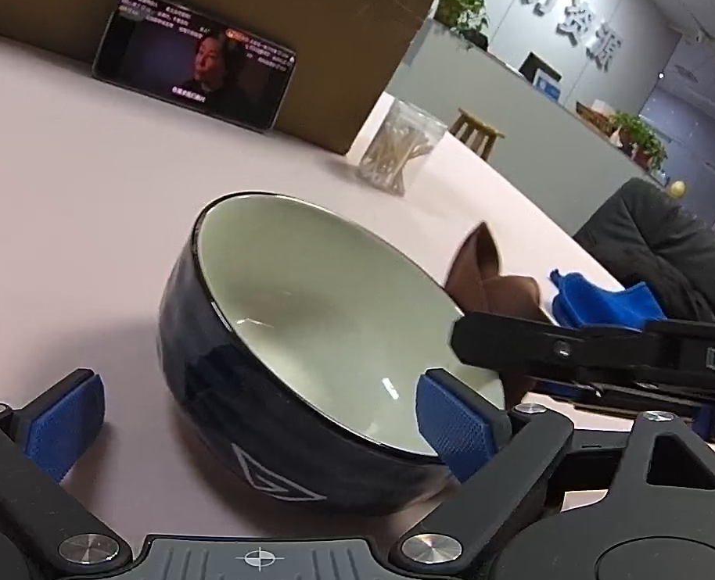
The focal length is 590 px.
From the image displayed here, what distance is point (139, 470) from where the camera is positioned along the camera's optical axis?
15.0 centimetres

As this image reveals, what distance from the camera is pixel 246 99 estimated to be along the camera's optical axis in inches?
18.22

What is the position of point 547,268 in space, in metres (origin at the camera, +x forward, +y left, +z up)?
(0.633, -0.215, 0.021)

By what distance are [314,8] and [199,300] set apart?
410 mm

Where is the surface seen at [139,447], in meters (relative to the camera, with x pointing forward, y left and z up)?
(0.157, 0.062, -0.047)

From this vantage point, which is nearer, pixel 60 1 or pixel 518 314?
pixel 518 314

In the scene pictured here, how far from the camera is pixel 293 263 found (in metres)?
0.201

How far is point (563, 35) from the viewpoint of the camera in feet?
16.032

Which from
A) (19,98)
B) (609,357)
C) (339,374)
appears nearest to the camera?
(609,357)

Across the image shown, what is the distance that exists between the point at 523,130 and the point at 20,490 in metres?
3.570

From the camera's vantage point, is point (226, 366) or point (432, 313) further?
point (432, 313)

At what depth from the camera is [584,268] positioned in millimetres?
766

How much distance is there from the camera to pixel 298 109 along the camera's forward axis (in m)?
0.511

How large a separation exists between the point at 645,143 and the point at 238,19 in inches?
165.96

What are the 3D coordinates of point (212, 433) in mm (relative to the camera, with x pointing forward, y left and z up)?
(130, 33, -34)

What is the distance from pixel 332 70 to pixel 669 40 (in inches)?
254.73

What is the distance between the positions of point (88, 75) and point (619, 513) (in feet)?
1.441

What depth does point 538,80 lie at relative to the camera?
11.282 feet

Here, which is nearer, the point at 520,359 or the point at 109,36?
the point at 520,359

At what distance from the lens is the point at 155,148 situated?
1.123ft

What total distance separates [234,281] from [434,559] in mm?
139

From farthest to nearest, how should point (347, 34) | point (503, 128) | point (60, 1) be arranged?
point (503, 128), point (347, 34), point (60, 1)

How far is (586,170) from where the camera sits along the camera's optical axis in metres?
3.582
